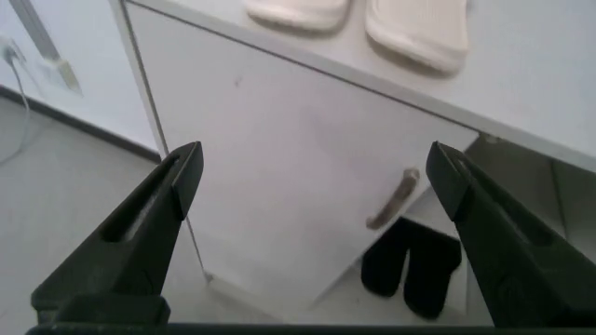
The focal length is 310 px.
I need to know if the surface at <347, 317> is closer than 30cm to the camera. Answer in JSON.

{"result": false}

